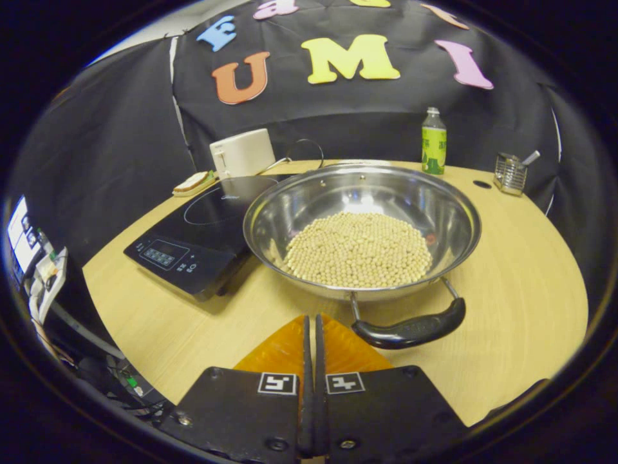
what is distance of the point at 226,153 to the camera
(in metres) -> About 0.530 m.
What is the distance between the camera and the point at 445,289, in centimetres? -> About 18.2 cm.
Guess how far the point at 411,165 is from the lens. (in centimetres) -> That's 55.4 cm.
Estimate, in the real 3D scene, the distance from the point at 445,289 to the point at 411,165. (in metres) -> My estimate is 0.511 m.
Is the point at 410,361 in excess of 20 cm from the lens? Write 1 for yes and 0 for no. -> 0
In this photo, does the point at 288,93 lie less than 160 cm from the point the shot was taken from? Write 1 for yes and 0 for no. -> 1
